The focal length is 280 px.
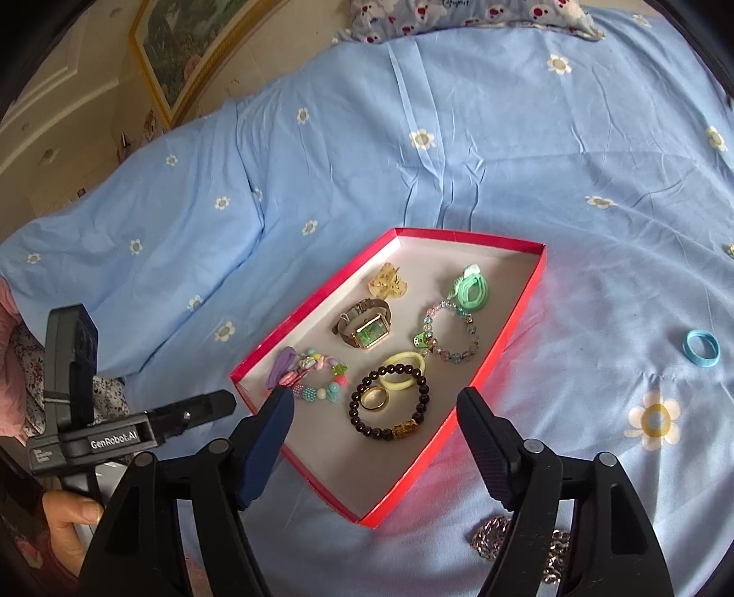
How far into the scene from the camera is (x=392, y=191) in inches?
19.79

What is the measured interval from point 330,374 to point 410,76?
1.811 ft

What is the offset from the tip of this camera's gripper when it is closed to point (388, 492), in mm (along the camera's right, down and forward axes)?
(7, 59, 2)

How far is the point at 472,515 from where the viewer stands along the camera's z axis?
120 millimetres

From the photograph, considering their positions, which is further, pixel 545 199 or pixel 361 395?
pixel 545 199

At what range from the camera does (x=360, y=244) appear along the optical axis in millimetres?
478

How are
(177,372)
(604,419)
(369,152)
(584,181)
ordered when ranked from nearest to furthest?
(604,419), (584,181), (177,372), (369,152)

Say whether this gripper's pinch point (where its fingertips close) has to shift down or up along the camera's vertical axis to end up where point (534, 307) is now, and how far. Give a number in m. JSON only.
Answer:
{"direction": "up", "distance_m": 0.043}

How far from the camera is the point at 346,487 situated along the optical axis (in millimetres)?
166

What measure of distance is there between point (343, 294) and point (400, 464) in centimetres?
22.2

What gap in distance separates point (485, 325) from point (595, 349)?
98 mm

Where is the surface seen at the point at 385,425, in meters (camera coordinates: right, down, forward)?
(0.009, 0.080, 0.195)

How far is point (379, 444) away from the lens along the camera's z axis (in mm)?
184

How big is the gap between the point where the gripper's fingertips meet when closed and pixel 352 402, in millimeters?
95

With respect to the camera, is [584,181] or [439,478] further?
[584,181]

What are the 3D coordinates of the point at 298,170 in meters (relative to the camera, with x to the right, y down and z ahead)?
(-0.188, -0.367, 0.633)

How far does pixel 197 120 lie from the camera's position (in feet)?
2.415

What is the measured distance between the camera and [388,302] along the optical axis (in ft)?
1.005

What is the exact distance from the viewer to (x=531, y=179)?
358 millimetres

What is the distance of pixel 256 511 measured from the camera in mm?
166

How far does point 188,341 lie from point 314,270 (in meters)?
0.325

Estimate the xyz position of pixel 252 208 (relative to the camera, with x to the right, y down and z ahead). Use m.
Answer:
(-0.359, -0.318, 0.746)

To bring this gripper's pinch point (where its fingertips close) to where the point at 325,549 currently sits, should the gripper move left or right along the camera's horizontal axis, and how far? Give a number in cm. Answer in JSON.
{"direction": "left", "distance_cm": 3.1}

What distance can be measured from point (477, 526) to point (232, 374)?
0.259 metres

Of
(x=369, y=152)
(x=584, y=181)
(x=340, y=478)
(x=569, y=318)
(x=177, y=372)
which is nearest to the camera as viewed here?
(x=340, y=478)

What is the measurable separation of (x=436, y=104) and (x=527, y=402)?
1.695 ft

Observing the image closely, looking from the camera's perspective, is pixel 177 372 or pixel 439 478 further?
pixel 177 372
